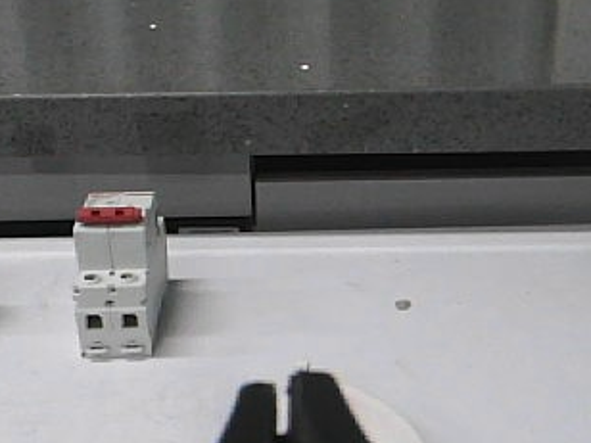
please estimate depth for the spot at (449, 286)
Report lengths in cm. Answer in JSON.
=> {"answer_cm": 53.6}
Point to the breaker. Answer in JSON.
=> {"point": [119, 279]}
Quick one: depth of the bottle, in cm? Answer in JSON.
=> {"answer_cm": null}
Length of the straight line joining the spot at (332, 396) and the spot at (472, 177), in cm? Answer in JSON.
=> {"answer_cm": 49.7}
